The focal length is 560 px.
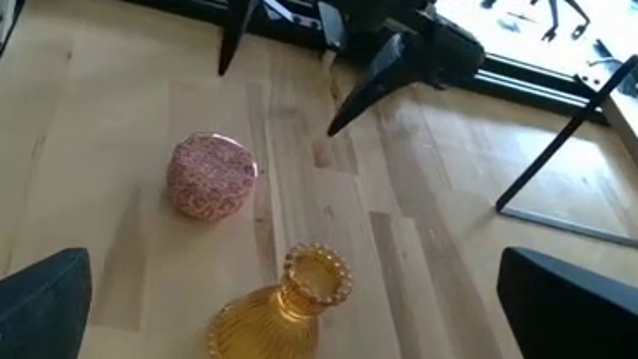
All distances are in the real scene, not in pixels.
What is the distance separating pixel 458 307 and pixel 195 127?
0.260m

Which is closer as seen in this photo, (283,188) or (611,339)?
(611,339)

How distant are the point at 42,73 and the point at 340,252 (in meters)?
0.285

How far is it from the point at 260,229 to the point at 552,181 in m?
0.364

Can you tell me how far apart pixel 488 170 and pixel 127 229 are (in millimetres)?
383

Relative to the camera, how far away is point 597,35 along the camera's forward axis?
3.538m

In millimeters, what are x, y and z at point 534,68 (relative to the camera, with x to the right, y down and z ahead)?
(283, -148, 778)

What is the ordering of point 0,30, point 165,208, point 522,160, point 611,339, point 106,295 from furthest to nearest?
point 522,160, point 0,30, point 165,208, point 106,295, point 611,339

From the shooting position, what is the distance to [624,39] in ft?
11.808

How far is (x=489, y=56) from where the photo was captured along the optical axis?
0.753 m

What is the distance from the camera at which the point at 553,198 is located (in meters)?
0.614

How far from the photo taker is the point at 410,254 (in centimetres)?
47.3

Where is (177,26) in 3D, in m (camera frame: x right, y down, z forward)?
(-0.145, -0.156, 0.558)

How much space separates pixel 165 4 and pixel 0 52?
0.180m

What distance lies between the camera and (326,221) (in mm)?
460

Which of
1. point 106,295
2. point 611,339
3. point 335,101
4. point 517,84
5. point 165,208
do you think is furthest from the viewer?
point 517,84

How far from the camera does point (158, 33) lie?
21.19 inches

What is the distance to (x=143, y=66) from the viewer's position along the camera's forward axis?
19.50 inches

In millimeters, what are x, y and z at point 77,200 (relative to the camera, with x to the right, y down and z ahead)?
(-169, 15, 374)

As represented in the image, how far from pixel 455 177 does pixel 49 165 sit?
14.80 inches

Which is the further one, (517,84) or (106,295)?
(517,84)

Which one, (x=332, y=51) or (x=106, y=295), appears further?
(x=332, y=51)

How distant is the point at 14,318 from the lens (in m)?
0.073
